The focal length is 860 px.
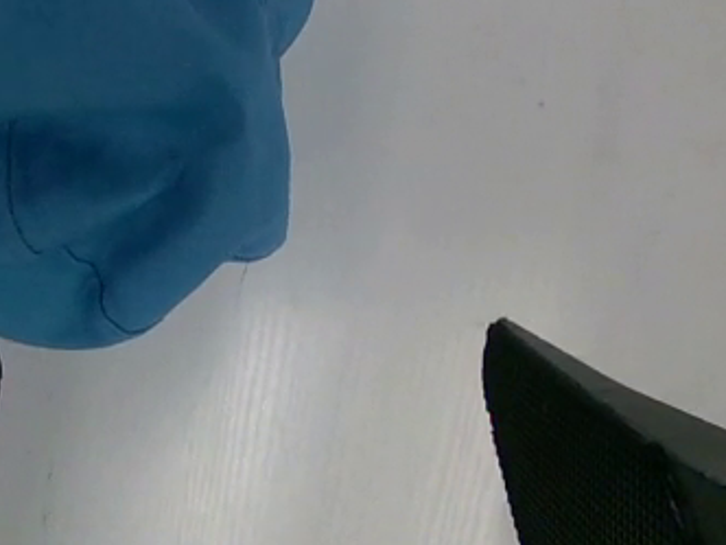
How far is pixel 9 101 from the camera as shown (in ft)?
0.610

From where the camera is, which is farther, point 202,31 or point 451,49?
point 451,49

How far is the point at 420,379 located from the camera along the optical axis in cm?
37.5

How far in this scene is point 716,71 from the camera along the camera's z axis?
38.3cm

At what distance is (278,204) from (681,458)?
15.3 cm

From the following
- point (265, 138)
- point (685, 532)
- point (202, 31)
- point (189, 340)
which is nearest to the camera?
point (685, 532)

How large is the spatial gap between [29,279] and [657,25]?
281 mm

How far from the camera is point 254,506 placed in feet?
1.210

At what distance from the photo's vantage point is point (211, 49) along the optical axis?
7.24 inches

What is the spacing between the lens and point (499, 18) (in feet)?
1.193

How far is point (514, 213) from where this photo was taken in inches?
14.74

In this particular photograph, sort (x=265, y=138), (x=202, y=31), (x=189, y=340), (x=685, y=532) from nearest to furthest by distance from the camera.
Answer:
1. (x=685, y=532)
2. (x=202, y=31)
3. (x=265, y=138)
4. (x=189, y=340)

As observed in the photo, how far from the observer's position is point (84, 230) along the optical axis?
225mm

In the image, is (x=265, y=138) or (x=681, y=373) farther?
(x=681, y=373)

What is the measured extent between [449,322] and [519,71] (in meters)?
0.110

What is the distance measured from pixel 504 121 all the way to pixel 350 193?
7.2 centimetres

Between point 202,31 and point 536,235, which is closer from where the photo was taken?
point 202,31

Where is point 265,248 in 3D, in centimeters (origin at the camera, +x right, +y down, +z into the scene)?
(-3.0, -0.7, 25.7)

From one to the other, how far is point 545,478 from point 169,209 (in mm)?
130

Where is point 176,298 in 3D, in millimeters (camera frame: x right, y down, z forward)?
(-54, 7, 241)

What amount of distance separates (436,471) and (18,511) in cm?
18.0

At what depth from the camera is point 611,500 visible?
10.4 cm

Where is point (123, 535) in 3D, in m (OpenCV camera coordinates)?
(-0.103, 0.113, 0.360)
